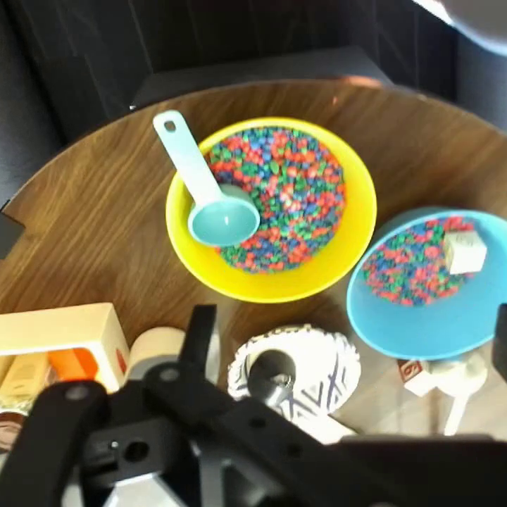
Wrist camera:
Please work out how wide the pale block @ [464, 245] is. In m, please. roughly 0.036 meters
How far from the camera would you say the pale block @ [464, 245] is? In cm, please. roughly 48.8 centimeters
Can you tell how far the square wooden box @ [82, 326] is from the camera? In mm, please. roughly 524 millimeters
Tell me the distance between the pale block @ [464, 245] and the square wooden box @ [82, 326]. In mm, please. roughly 384 millimeters
